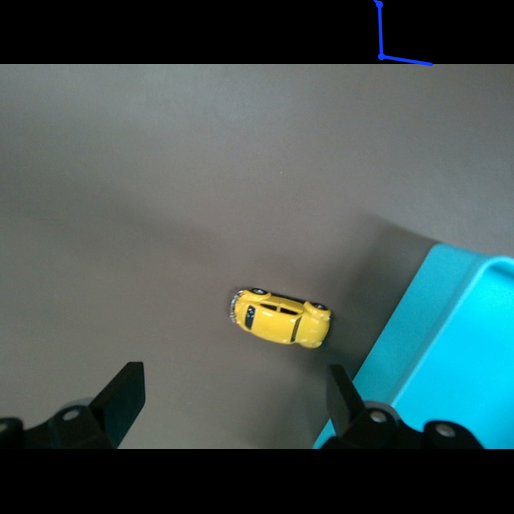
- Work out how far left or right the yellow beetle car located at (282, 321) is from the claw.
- right by 0.04 metres
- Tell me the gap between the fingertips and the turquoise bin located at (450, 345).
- 0.29 metres
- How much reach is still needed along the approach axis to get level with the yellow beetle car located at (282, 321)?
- 0.16 metres
